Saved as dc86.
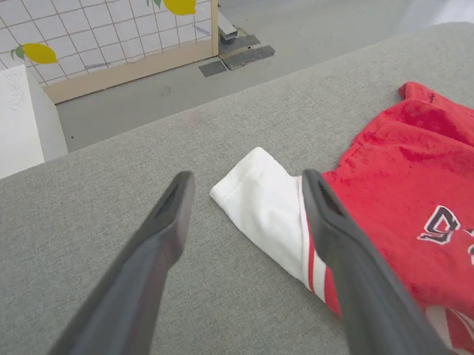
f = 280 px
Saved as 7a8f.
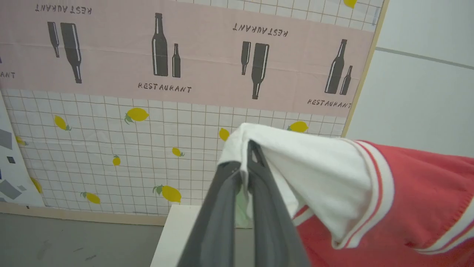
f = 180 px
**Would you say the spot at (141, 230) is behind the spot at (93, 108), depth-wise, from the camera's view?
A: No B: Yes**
B: Yes

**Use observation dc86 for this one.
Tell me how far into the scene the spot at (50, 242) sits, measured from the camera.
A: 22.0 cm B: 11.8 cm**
A: 22.0 cm

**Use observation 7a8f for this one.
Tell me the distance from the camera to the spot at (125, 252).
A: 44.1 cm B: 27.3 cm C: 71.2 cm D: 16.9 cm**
C: 71.2 cm

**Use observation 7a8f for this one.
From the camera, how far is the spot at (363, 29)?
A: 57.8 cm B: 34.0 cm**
A: 57.8 cm

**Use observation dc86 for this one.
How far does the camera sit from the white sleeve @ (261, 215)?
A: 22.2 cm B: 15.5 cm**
A: 22.2 cm

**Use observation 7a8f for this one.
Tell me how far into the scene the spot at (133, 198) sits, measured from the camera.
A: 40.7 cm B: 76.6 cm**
B: 76.6 cm

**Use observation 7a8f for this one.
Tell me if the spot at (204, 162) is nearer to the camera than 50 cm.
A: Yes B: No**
B: No

